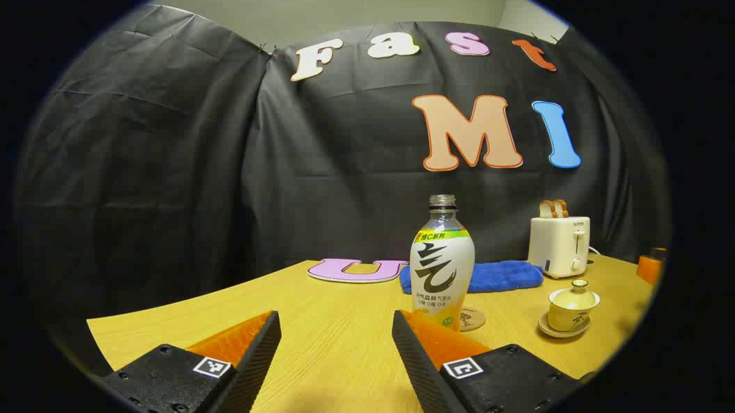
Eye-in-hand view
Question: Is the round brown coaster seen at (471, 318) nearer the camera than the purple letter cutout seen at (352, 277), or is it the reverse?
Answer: the round brown coaster

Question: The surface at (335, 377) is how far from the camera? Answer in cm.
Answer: 17.3 centimetres

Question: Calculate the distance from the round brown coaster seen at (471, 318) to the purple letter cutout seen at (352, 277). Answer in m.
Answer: 0.369 metres

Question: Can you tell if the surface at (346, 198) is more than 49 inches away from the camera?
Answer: nope

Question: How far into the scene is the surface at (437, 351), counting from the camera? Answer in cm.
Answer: 8.2 centimetres

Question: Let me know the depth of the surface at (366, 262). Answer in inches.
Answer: 33.6 inches

